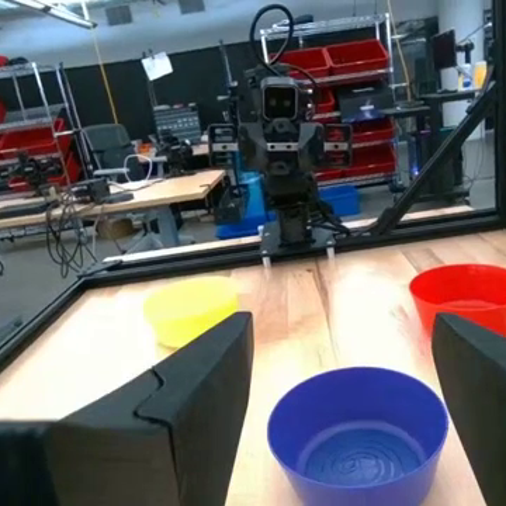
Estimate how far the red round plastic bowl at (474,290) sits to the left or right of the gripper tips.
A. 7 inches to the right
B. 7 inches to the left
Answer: A.
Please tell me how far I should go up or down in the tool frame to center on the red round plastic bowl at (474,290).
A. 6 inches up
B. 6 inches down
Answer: B.
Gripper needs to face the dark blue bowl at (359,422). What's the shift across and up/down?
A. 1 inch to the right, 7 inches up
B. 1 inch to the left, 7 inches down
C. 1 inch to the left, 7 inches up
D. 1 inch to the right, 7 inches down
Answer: D.
